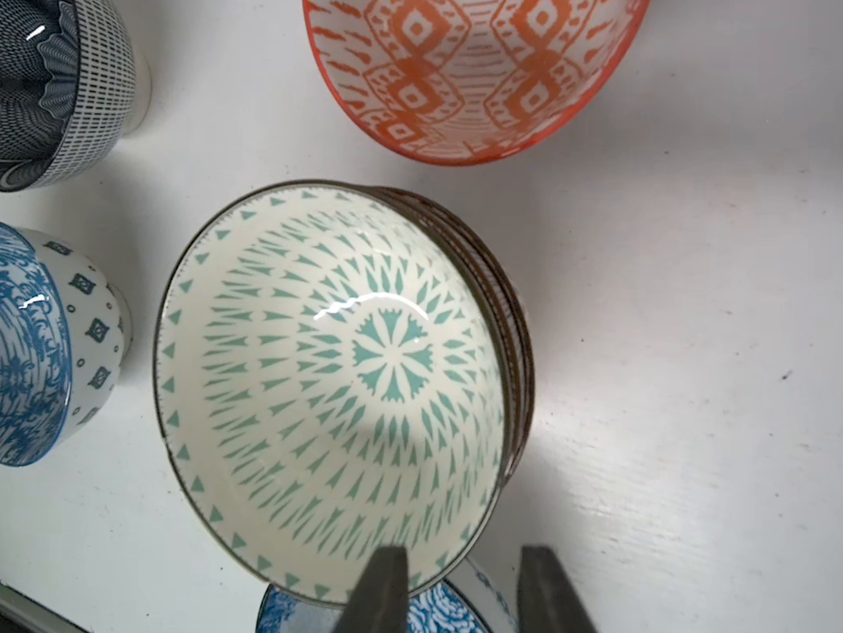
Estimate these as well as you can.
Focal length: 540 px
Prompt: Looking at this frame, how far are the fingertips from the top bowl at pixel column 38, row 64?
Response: roughly 33.5 cm

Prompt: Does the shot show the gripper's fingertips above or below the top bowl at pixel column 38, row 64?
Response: below

